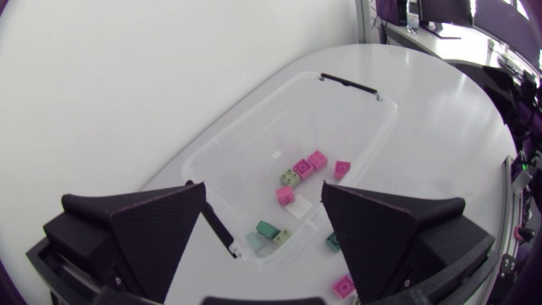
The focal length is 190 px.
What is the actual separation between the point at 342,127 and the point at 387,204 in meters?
0.33

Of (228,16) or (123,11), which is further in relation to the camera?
(228,16)

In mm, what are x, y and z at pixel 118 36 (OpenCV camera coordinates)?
(-346, -242, 313)

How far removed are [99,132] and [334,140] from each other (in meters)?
0.58

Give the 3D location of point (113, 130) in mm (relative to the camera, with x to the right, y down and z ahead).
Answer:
(-392, -19, 390)

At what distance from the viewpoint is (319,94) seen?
1.106 feet

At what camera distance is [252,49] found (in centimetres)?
62.4

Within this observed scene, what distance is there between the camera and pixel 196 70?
0.51 meters

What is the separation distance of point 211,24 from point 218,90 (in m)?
0.21

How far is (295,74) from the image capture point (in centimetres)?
68.9

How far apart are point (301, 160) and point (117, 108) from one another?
0.47 metres

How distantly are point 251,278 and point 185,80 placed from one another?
51.0 centimetres

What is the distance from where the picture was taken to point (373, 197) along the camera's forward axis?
60 mm

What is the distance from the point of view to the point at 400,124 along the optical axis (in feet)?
1.32

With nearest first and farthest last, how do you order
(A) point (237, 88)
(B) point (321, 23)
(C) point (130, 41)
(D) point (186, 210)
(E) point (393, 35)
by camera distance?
(D) point (186, 210), (C) point (130, 41), (A) point (237, 88), (B) point (321, 23), (E) point (393, 35)

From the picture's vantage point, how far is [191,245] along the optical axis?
0.34 meters

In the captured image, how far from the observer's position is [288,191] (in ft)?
1.12

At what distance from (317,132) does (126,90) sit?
477 millimetres

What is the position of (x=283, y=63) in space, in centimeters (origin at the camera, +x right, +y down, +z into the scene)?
(8.4, -31.4, 75.8)

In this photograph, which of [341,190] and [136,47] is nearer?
[341,190]

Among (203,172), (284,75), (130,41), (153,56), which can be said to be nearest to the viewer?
(203,172)

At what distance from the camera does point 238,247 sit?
0.16 metres

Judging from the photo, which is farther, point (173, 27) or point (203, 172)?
point (173, 27)
